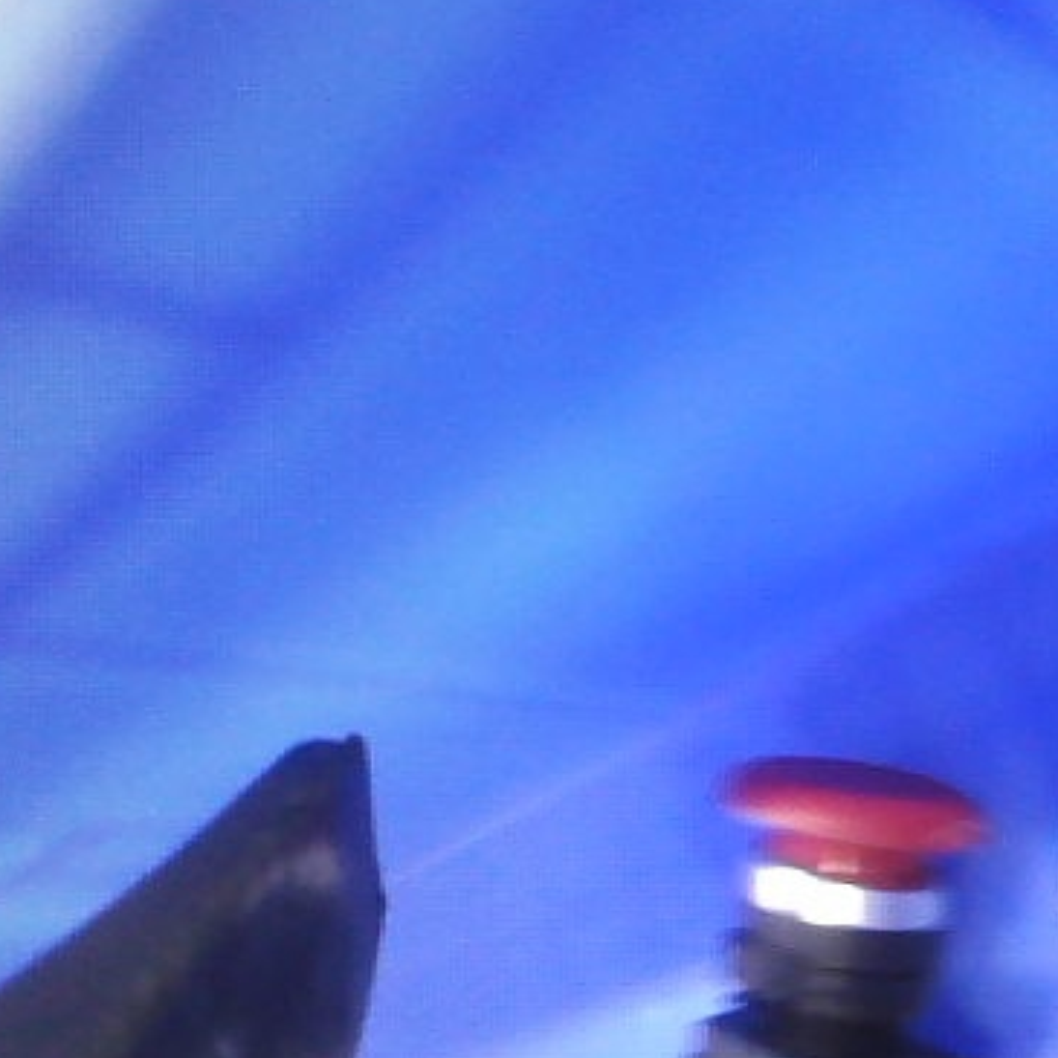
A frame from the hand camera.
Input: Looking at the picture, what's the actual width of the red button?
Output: 17mm
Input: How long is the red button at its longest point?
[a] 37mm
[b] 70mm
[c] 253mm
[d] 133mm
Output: [a] 37mm
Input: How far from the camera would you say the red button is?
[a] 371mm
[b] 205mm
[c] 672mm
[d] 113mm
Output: [b] 205mm
